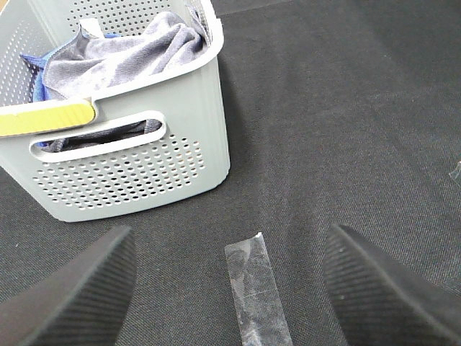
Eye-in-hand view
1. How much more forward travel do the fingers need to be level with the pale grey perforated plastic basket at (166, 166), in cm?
24.0
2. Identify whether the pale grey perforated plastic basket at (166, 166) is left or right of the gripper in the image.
left
